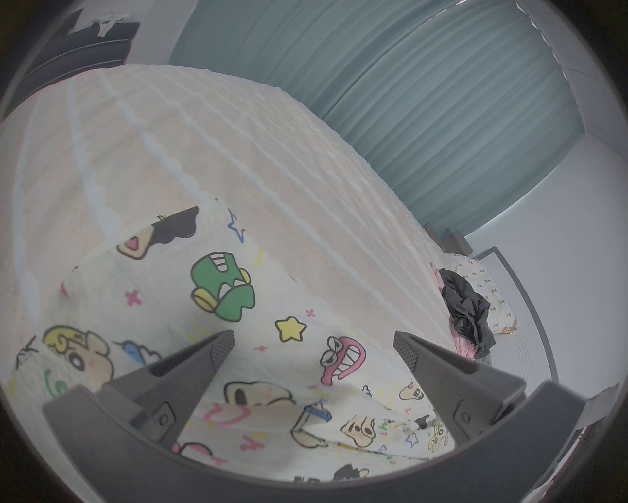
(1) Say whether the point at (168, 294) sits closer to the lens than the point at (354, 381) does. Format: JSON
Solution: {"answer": true}
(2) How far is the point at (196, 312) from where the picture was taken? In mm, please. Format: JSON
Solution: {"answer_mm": 82}
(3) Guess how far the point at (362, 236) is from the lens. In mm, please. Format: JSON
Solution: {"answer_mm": 299}
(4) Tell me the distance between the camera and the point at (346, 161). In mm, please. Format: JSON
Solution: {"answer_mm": 569}
